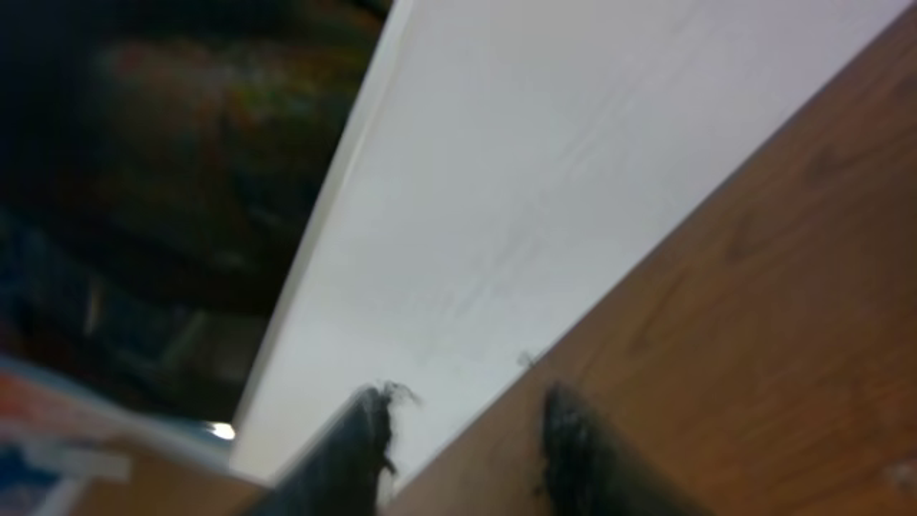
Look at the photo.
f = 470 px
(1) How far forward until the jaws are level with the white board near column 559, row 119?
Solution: Approximately 41.1 cm
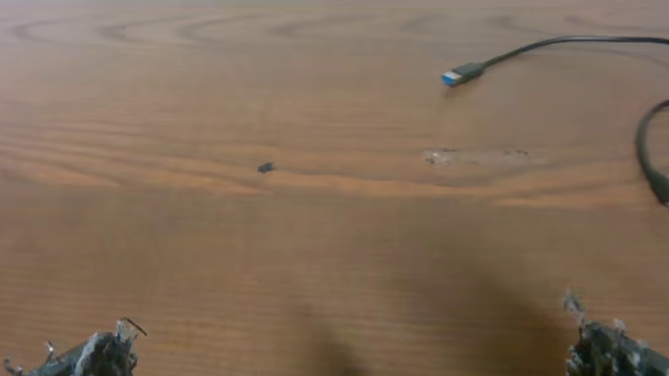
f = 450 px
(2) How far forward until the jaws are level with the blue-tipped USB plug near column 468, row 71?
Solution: Approximately 32.0 cm
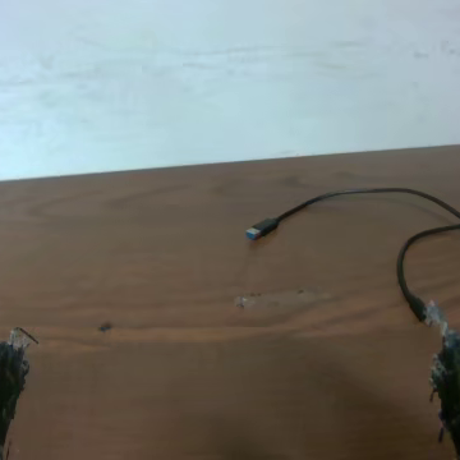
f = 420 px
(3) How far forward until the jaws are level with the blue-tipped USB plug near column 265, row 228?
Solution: Approximately 33.3 cm
